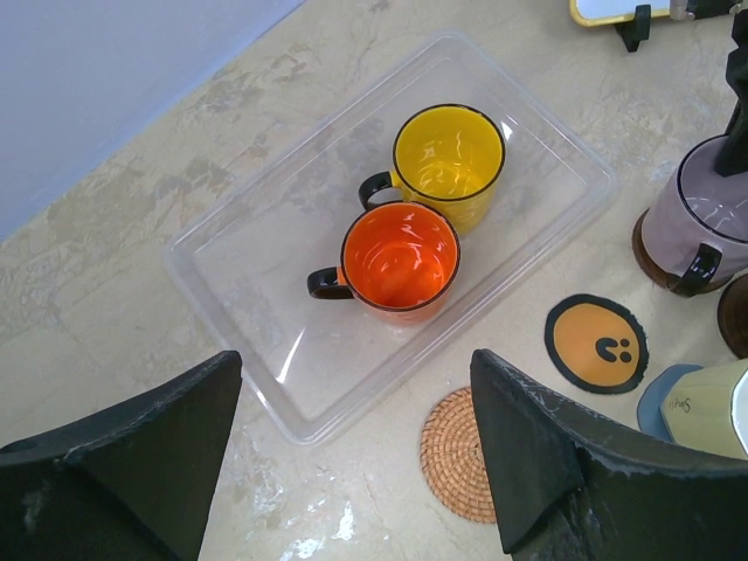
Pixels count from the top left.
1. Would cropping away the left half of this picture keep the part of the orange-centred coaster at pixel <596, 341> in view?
yes
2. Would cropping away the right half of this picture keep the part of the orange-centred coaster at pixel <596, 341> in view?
no
